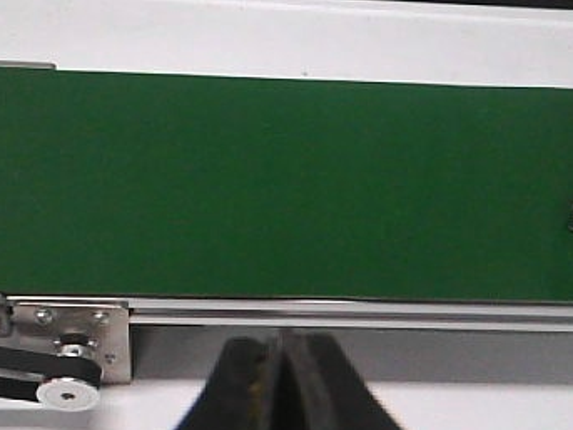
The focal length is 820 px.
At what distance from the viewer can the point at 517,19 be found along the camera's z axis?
634 mm

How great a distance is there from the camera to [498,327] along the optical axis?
0.383 metres

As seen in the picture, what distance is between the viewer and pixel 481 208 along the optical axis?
0.409m

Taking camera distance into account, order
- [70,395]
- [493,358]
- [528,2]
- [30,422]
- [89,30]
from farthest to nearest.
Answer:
[528,2] > [89,30] > [493,358] > [30,422] > [70,395]

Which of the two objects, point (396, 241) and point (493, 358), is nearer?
point (396, 241)

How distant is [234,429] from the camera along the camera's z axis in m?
0.090

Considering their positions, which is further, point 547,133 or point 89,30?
point 89,30

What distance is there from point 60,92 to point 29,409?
0.164 meters

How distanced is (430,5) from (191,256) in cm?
35.6

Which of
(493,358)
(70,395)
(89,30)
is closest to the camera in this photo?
(70,395)

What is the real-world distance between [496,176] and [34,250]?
23.2 cm

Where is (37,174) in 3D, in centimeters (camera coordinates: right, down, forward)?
(-12.1, -2.0, 39.7)

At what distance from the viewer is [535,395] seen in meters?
0.426

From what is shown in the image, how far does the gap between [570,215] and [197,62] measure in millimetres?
279

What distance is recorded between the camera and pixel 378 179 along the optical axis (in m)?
0.416

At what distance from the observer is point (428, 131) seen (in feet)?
1.454

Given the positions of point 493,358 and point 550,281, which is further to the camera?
point 493,358

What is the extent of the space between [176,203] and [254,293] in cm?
6.4

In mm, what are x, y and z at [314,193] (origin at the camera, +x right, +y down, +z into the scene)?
(14, -11, 406)

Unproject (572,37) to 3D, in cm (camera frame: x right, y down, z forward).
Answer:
(21.7, -13.5, 62.6)

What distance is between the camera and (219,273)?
1.211ft

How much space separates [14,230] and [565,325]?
25.8cm

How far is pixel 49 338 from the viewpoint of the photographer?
0.366 metres
